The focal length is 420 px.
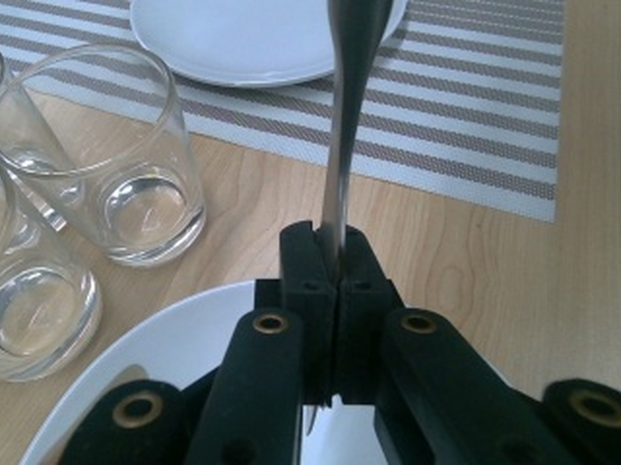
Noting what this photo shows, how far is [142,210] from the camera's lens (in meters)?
0.182

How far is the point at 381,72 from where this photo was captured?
0.287 m

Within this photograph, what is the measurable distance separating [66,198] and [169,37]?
186 millimetres

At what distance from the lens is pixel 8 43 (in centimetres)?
30.6

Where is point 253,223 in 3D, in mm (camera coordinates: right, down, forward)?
(-31, -5, 226)

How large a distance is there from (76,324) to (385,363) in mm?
162

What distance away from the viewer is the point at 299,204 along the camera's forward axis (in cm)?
23.3

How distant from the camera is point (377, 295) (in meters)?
0.080

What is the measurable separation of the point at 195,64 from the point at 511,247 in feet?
0.711

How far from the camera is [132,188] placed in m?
0.163

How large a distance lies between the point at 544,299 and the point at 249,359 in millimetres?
188

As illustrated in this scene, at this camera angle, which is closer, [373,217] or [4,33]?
[373,217]

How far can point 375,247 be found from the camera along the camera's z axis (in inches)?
8.69

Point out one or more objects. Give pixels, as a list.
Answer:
- spoon [348, 117]

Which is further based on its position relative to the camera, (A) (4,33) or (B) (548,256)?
(A) (4,33)

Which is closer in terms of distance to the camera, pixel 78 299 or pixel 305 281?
pixel 305 281

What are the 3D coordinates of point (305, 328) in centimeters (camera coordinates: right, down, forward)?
(-0.1, 1.8, 8.0)

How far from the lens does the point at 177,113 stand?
165mm
